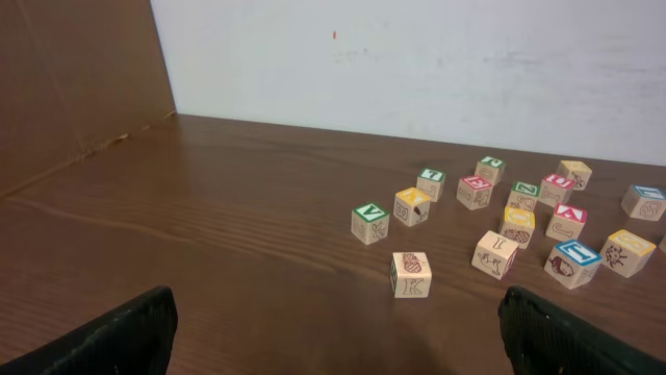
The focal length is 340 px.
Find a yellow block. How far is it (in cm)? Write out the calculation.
Location: (516, 217)
Edges: (505, 214), (534, 220)
Size in the image = sqrt((534 - 505)**2 + (220 - 214)**2) = 30 px
Real size ~ 3.0 cm
Distance from the camera = focal length * real size / size in the image = 340 * 3.0 / 30 = 34.0 cm
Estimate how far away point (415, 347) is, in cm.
26.4
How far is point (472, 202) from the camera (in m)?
0.415
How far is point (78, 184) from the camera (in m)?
0.470
